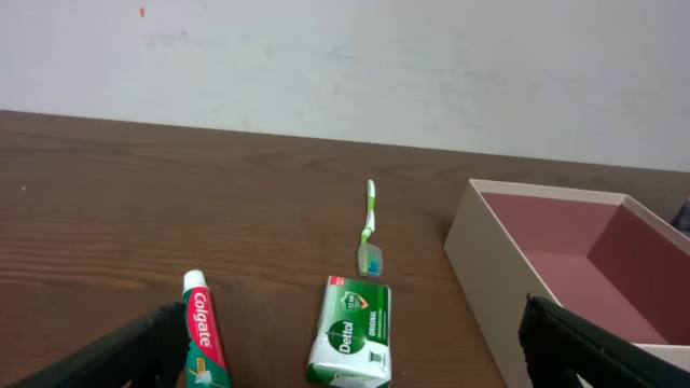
> If the camera were centred on the toothpaste tube at (x=207, y=373) and should pan to centre the soap at (x=350, y=349), which pan direction would be an error, left or right?
Left
> Along the image's horizontal, which way should someone push the soap at (x=350, y=349) to move it toward the toothpaste tube at (x=207, y=373), left or right?
Left
